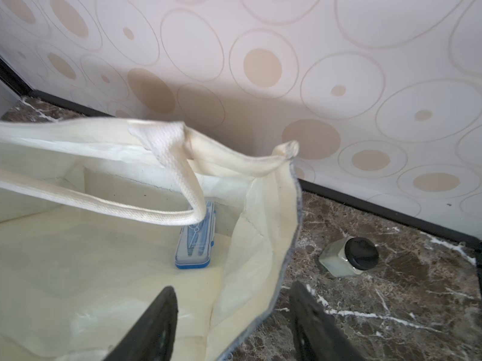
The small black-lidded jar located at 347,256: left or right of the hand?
Right
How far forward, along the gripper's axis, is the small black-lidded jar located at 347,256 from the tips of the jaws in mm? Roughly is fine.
157 mm
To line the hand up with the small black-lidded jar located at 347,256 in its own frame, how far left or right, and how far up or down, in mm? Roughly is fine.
168 mm to the right, then 139 mm down
